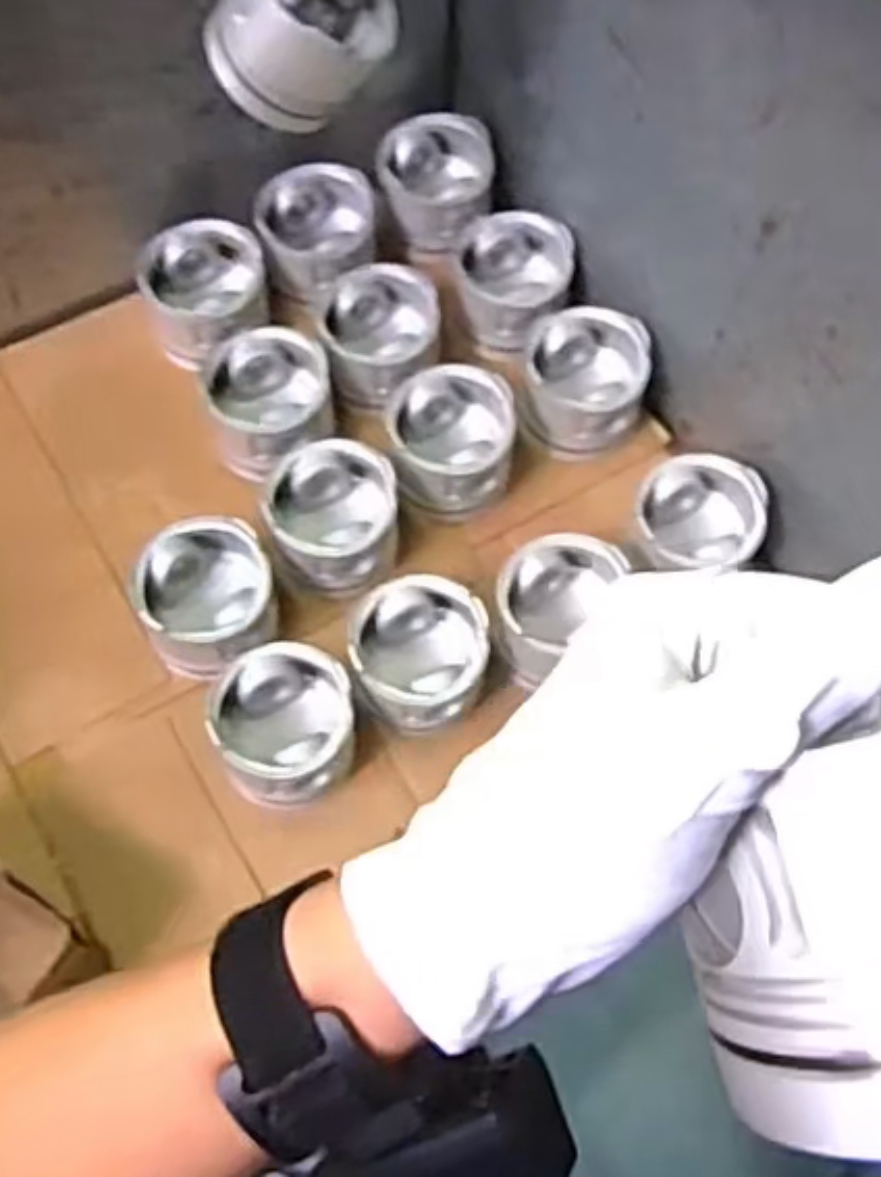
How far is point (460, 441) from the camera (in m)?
0.974
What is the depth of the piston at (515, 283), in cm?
107.8
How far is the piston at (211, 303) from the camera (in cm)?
105.4
